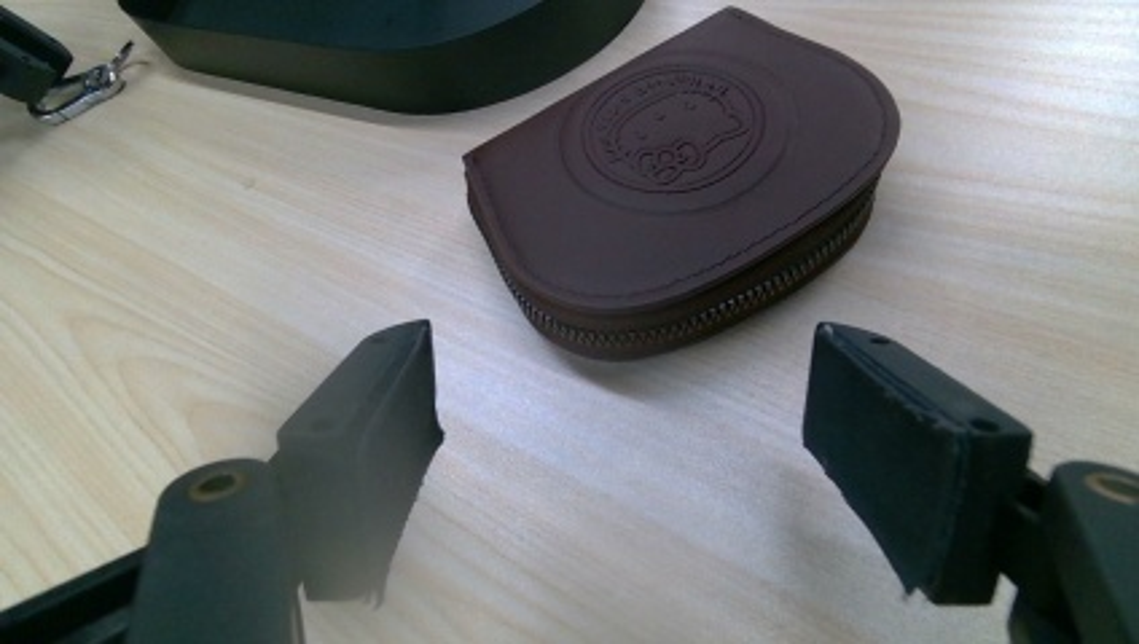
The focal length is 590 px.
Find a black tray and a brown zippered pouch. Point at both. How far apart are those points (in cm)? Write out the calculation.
Black tray: at (420, 57), depth ≈ 20.4 cm
Brown zippered pouch: at (670, 197), depth ≈ 14.3 cm
Difference in the image plane ≈ 9.9 cm
Depth difference = 20.4 - 14.3 = 6.1 cm
Straight-line distance = sqrt(difference in the image plane^2 + depth difference^2) = sqrt(9.9^2 + 6.1^2) = 11.6 cm
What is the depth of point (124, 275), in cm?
22.3
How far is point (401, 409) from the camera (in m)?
0.084
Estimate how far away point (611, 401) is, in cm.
14.9
